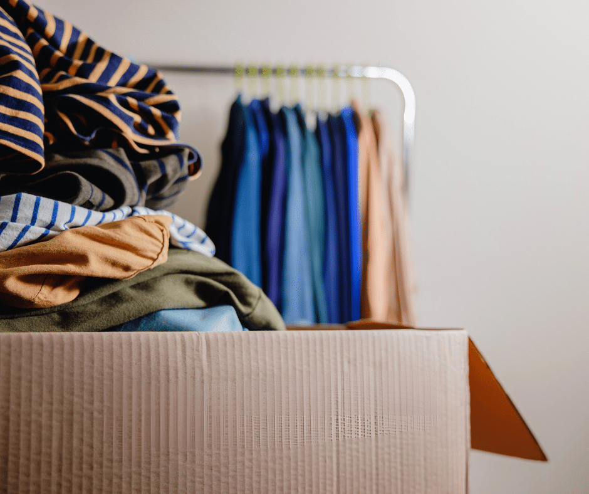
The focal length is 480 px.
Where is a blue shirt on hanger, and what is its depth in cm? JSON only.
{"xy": [313, 214], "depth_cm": 120.3}
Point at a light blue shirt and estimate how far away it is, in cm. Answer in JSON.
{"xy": [295, 235], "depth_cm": 116.4}
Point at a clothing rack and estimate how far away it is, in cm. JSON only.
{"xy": [323, 73], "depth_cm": 130.7}
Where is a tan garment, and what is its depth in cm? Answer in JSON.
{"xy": [372, 223], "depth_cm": 120.1}
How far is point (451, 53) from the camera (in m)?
1.565
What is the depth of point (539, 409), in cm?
154.4
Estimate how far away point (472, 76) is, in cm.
157.3
